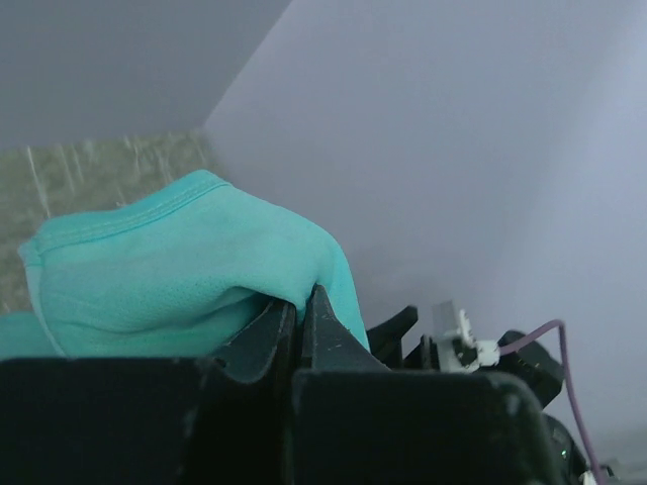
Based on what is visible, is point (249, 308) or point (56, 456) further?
point (249, 308)

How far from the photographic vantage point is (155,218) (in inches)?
5.56

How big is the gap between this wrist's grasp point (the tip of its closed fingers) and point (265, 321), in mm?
47

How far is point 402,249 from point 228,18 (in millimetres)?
488

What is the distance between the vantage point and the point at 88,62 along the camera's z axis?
526mm

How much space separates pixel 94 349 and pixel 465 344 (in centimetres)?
31.8

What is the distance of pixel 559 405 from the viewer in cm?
65.9

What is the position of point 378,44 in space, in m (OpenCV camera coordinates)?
(0.092, -0.325, 0.639)

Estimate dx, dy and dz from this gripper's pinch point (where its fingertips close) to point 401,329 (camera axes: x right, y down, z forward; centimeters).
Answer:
(9.7, 7.9, 30.3)

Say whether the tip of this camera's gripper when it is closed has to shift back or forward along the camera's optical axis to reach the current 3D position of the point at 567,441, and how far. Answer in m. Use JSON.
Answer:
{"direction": "forward", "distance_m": 0.268}

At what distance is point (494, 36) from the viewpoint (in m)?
0.56

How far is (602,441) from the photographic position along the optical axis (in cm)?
67.3

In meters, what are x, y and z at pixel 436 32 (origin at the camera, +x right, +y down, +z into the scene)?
(0.173, -0.321, 0.593)

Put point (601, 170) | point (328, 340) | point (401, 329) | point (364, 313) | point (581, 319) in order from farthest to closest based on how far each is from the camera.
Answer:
point (364, 313)
point (581, 319)
point (601, 170)
point (401, 329)
point (328, 340)

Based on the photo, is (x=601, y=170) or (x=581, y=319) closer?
(x=601, y=170)

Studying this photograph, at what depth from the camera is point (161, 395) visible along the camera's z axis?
0.03 metres

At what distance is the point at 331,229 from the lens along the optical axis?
79.5 cm

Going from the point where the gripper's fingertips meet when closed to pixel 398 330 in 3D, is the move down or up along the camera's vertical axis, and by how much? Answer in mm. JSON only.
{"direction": "down", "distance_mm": 81}

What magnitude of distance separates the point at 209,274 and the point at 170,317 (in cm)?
1.9

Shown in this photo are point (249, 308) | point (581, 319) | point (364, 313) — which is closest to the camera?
point (249, 308)

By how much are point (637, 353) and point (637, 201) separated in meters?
0.24

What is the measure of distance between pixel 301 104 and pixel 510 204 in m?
0.41

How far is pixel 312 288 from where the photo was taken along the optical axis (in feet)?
0.45

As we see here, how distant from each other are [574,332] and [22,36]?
858mm

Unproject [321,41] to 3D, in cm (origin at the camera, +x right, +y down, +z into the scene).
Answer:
(0.0, -35.3, 68.2)

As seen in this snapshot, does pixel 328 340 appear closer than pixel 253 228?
Yes

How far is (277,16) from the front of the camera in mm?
702
